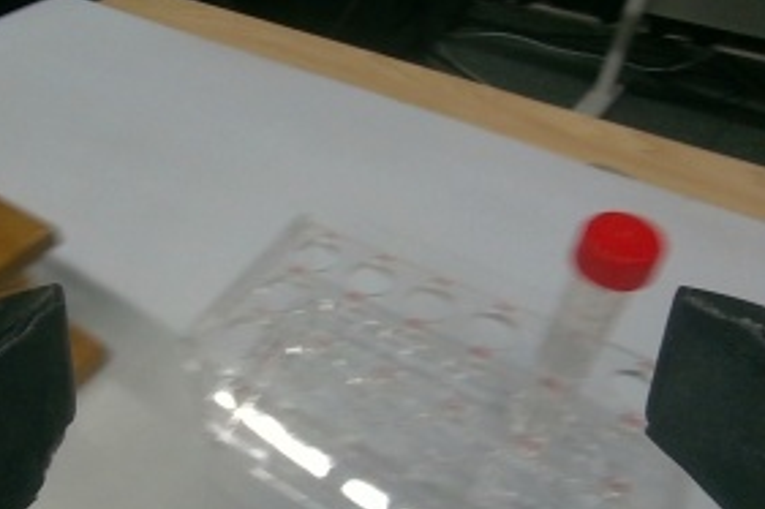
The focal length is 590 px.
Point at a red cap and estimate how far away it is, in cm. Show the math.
Position in the image: (622, 243)
Endpoints: (605, 288), (632, 216)
Apparent size = √((632 − 605)² + (288 − 216)²) = 77 px
True size ≈ 2.1 cm
Depth = focal length × true size / apparent size = 590 × 2.1 / 77 = 16.1 cm
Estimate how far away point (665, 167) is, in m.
0.417
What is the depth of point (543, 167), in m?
0.388
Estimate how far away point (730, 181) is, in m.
0.406
